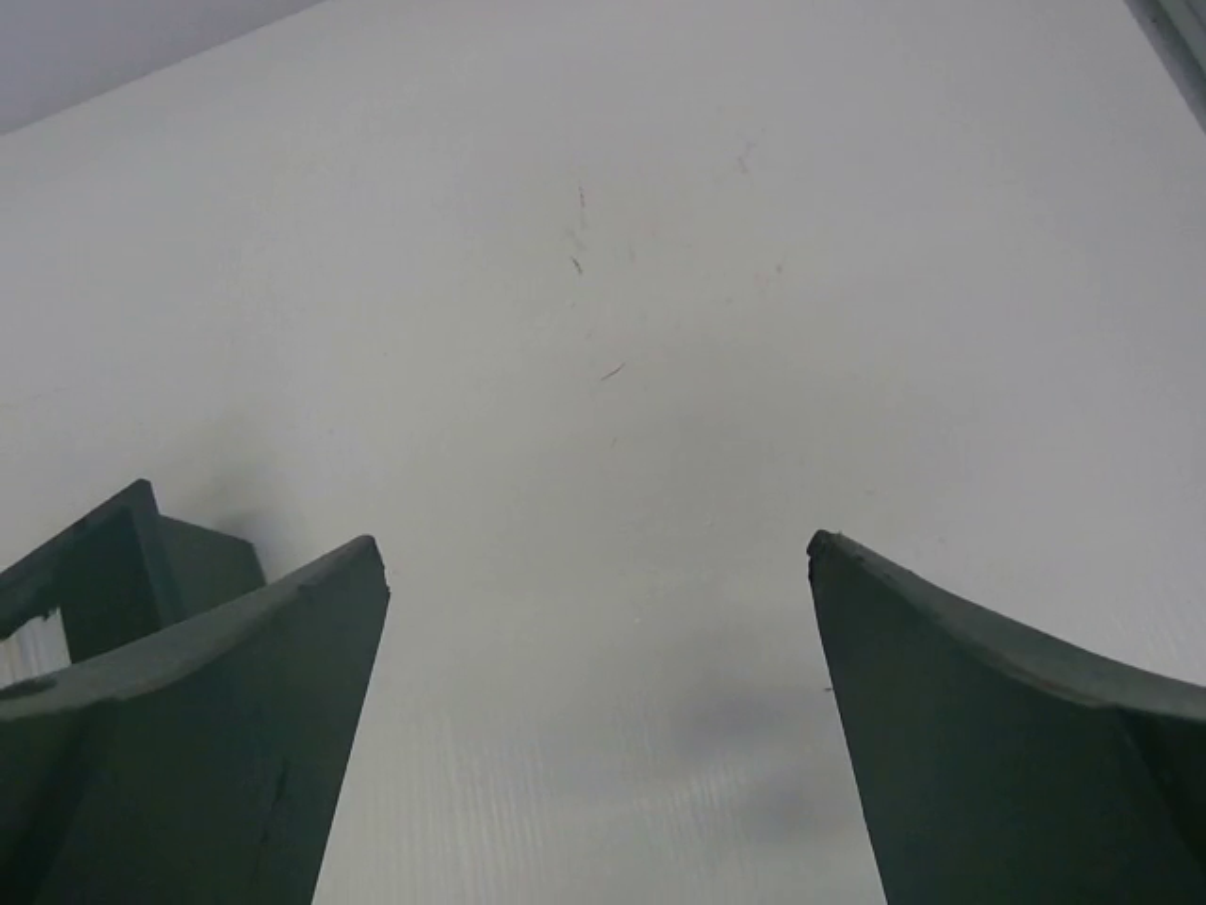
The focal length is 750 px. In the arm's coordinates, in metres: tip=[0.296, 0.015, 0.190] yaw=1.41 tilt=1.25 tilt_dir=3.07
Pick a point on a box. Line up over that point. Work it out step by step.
Box: pixel (114, 568)
Spot straight below the gripper: (728, 648)
Gap right in the image ≈ -0.279 m
Gap up in the image ≈ 0.037 m
Image right, in the arm's axes = (cos(yaw), sin(yaw)) = (cos(1.41), sin(1.41)) = (0.160, 0.987)
Image up, in the arm's axes = (-sin(yaw), cos(yaw)) = (-0.987, 0.160)
Move = gap right * image right + gap up * image up = -0.279 * (0.160, 0.987) + 0.037 * (-0.987, 0.160) = (-0.081, -0.269) m
Goal = tip + move = (0.296, 0.015) + (-0.081, -0.269) = (0.215, -0.254) m
Distance to move = sqrt((-0.081)^2 + (-0.269)^2) = 0.281 m
Lined up to begin with (within 0.02 m)? 0.281 >= 0.02, so no
